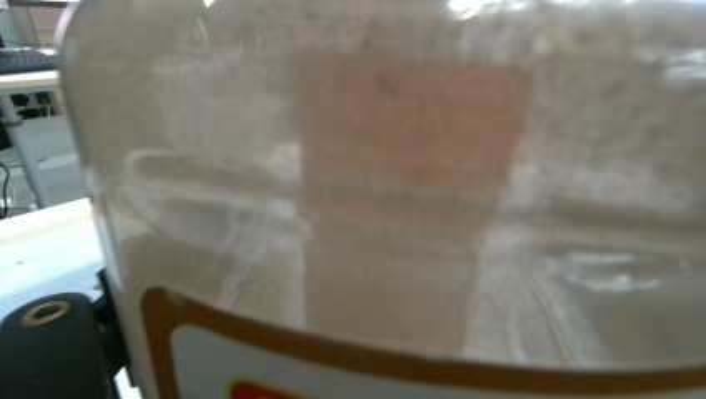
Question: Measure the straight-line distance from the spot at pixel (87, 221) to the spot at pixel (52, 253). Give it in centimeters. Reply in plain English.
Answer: Straight line: 4 centimetres.

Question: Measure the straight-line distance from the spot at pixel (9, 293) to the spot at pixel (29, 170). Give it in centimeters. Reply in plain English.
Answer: Straight line: 143 centimetres.

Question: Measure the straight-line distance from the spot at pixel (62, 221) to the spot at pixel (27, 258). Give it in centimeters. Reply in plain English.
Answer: Straight line: 5 centimetres.

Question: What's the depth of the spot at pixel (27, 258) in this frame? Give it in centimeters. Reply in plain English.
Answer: Roughly 25 centimetres.

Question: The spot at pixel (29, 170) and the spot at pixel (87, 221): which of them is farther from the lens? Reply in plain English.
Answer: The spot at pixel (29, 170).

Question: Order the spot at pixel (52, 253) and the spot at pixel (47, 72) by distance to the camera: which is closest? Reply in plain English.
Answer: The spot at pixel (52, 253) is closest.

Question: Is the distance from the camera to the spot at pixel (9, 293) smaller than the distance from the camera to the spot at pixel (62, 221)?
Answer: Yes.

